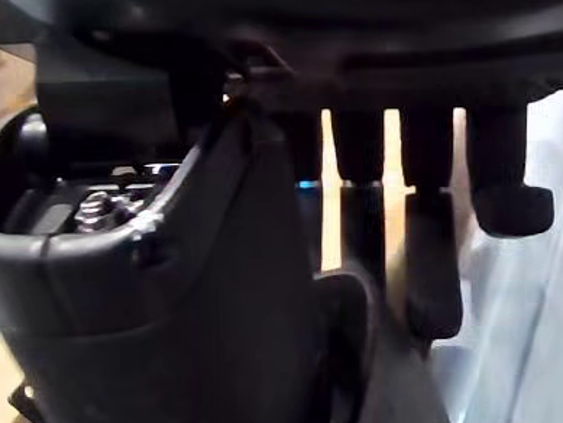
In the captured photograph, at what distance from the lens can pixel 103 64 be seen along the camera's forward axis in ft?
0.198

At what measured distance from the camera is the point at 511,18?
0.163ft

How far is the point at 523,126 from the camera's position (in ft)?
0.336

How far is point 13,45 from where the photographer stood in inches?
2.84

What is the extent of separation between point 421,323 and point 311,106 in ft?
0.190

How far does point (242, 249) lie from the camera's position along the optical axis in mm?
63

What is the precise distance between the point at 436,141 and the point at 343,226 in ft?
0.121

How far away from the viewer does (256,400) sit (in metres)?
0.067

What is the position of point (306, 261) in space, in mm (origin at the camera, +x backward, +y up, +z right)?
(-75, -8, 4)

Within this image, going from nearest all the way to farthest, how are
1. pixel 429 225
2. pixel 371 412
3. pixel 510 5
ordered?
1. pixel 510 5
2. pixel 371 412
3. pixel 429 225

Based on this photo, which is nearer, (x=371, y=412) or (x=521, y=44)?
(x=521, y=44)

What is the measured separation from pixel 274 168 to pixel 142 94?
21 mm

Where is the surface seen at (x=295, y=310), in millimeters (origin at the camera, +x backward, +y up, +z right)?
(-72, -16, 3)

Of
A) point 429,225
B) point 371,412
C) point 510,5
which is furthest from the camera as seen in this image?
point 429,225

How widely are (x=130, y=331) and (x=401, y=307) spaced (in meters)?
0.070

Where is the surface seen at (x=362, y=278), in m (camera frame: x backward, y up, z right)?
(-0.093, -0.014, 0.017)

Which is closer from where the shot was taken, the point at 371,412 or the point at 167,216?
the point at 167,216

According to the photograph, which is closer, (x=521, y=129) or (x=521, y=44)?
(x=521, y=44)

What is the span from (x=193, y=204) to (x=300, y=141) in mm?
68

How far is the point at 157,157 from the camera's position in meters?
0.063

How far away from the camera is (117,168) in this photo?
0.064 m

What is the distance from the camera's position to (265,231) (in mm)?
66

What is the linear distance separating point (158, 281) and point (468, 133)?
0.089 meters
